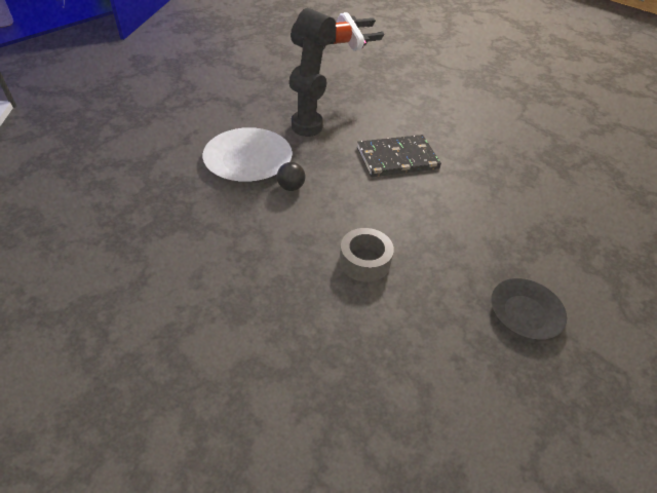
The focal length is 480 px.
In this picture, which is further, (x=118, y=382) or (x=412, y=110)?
(x=412, y=110)

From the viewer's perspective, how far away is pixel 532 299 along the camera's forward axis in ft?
3.25

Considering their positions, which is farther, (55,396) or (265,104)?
(265,104)

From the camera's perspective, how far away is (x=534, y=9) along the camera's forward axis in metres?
2.08

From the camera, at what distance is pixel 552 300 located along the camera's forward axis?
97.7 centimetres

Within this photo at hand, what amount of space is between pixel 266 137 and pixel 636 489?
1.10 metres

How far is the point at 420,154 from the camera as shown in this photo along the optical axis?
4.229 ft

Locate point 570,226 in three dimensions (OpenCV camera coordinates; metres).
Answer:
(0.586, -0.049, 1.154)

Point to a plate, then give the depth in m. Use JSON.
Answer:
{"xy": [529, 308], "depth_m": 0.975}

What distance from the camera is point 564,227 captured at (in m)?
1.15

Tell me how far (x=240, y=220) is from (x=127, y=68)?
2.696 ft

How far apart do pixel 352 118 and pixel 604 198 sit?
2.355 ft

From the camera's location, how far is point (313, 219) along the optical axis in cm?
112.5

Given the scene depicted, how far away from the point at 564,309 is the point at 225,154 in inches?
35.11

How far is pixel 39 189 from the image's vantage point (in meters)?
1.15

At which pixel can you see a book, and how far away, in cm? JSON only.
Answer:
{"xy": [397, 155], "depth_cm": 128.1}

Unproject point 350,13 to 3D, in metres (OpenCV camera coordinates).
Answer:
(0.090, -0.951, 1.948)

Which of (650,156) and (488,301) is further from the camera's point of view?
(650,156)

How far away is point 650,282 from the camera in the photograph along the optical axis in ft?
3.43
